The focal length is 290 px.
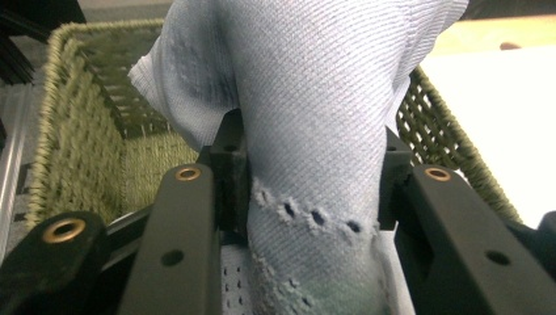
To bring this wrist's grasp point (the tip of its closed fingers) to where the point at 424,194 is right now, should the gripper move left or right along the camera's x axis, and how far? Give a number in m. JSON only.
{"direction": "right", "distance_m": 0.033}

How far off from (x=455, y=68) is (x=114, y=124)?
445 mm

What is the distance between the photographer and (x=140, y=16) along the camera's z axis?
1326mm

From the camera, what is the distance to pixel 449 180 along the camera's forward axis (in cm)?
7.8

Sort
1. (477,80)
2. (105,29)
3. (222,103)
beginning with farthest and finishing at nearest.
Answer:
(477,80), (105,29), (222,103)

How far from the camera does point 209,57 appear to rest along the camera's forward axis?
0.331 feet

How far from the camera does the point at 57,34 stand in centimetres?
18.8

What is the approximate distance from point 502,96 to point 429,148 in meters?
0.272

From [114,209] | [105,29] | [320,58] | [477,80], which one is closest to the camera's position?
[320,58]

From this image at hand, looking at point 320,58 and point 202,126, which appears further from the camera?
point 202,126

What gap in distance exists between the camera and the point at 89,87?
0.714ft

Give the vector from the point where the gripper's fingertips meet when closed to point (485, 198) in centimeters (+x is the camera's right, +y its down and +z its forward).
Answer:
(12.8, 3.1, 7.2)

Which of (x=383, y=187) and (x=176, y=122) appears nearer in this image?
(x=383, y=187)

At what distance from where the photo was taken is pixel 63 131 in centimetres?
17.1

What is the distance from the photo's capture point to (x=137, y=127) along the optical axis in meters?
0.290

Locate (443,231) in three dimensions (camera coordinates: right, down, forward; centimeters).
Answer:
(3.6, 1.6, 6.2)

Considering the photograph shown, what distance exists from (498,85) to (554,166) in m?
0.129

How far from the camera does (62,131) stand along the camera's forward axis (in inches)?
6.68

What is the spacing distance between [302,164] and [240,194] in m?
0.022

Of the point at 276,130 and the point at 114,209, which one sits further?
the point at 114,209

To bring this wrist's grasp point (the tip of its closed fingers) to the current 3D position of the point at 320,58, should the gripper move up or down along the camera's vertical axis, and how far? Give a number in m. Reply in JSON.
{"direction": "up", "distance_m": 0.020}

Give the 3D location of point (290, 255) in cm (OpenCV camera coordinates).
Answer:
(0.3, 2.6, 7.5)

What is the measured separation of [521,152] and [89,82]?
46.7 cm

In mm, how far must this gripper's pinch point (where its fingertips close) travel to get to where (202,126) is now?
35

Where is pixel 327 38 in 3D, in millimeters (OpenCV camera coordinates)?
(12, -30, 71)

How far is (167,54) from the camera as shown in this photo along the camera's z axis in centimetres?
10.8

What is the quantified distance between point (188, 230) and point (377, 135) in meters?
0.052
